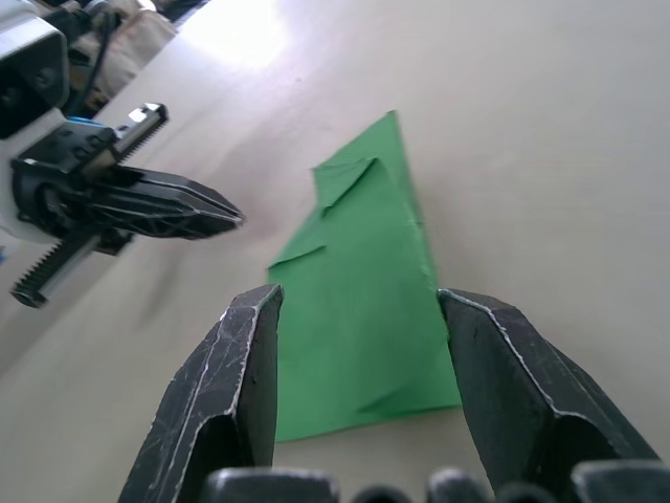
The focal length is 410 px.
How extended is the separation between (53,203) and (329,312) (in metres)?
0.149

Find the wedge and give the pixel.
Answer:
[360,304]

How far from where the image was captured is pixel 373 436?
11.6cm

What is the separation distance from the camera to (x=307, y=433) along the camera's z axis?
0.125 m

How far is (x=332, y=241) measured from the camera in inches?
6.28

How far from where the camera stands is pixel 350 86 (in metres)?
0.240

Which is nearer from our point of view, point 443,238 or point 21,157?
point 443,238

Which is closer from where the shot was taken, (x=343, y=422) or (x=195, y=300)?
(x=343, y=422)

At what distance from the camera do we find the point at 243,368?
64 mm

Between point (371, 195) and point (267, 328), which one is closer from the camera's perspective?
point (267, 328)

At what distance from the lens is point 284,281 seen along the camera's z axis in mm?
167

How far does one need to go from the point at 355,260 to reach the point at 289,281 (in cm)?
3.2

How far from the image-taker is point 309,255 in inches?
6.52

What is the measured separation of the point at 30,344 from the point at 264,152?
7.98 inches

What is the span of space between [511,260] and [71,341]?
0.252 meters

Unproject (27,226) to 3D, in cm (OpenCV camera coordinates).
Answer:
(-15.3, -1.1, 20.3)

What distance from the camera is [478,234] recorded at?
14.1 cm

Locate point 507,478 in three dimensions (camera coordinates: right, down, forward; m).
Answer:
(0.028, 0.038, 0.067)
